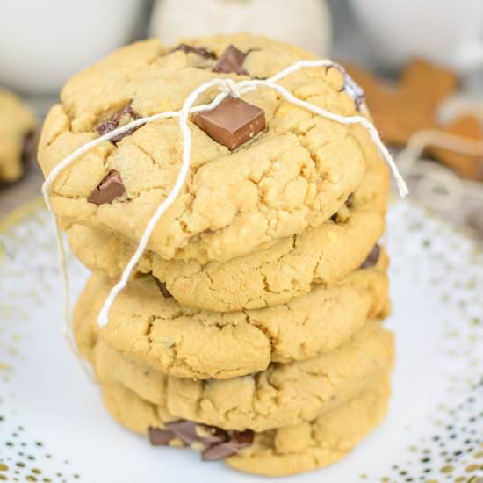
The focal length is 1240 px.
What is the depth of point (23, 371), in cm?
34.6
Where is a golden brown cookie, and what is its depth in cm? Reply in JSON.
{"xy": [218, 174], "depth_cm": 28.0}
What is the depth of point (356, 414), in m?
0.324
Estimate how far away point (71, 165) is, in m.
0.291
